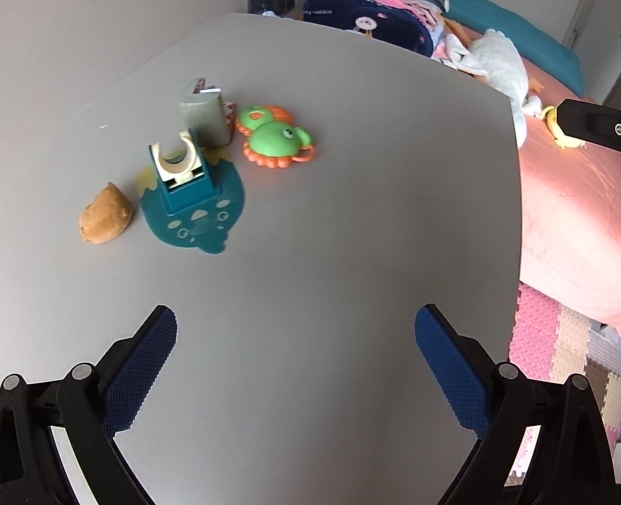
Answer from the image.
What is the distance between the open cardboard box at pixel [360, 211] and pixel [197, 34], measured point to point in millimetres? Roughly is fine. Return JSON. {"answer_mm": null}
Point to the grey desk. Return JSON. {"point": [343, 225]}
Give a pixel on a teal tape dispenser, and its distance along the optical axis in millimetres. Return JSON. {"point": [188, 189], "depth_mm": 188}
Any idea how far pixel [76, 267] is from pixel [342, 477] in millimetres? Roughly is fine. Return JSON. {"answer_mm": 229}
